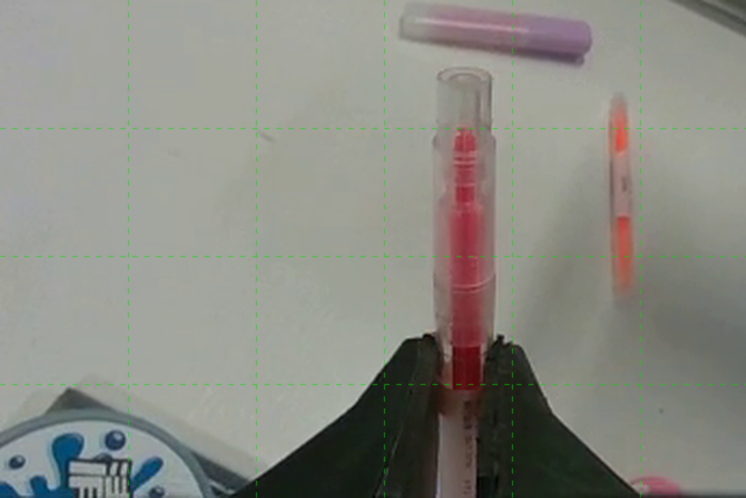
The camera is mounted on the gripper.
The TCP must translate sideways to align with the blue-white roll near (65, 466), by 94 mm to the left.
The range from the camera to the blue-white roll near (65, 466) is 196 mm.
